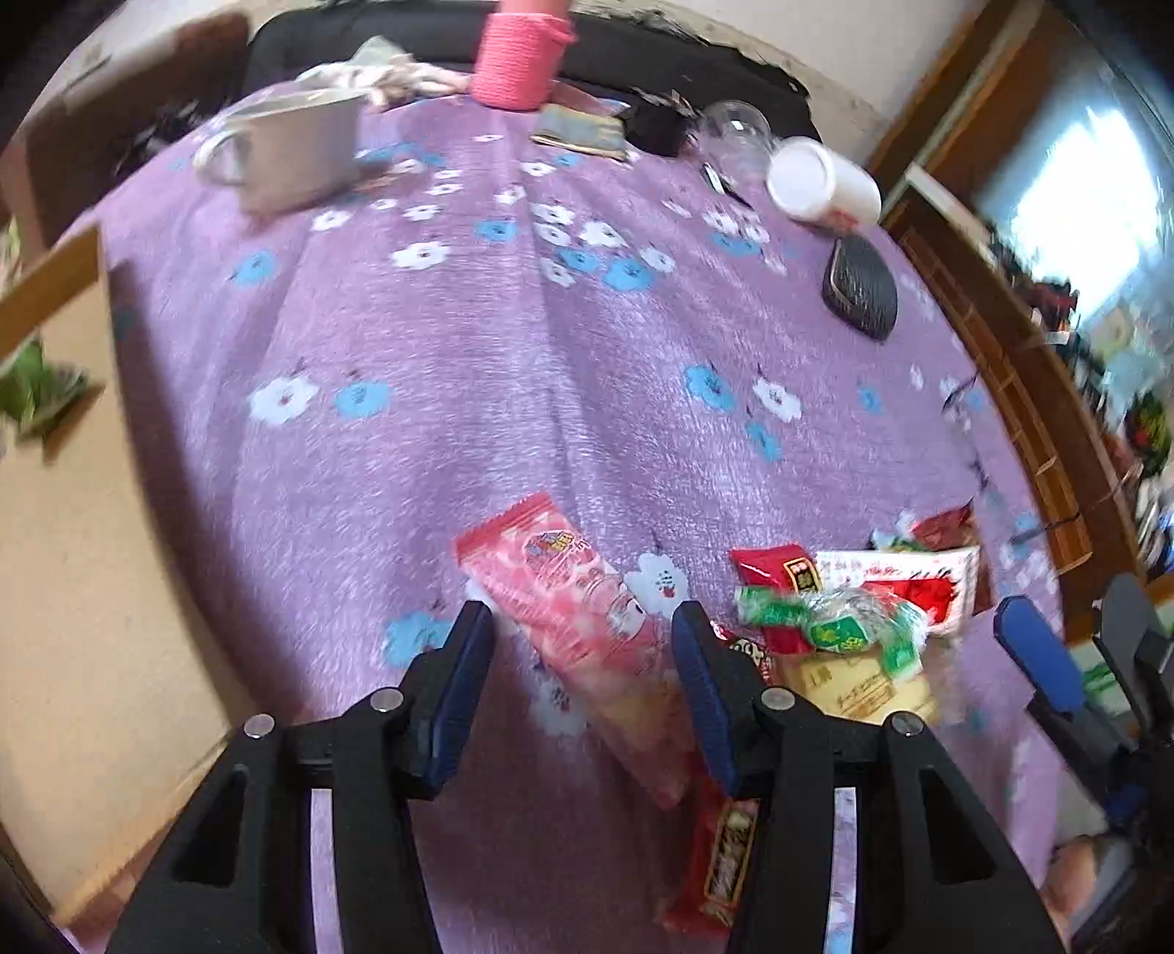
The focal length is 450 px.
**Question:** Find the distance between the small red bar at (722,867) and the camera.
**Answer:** 9.0 cm

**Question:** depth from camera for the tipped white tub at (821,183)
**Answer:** 29.9 cm

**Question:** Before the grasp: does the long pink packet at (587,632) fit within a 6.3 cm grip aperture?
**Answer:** yes

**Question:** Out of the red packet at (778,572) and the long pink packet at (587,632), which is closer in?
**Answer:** the long pink packet

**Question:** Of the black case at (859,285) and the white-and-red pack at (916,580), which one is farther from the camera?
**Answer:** the black case

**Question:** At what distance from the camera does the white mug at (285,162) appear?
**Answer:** 14.7 cm

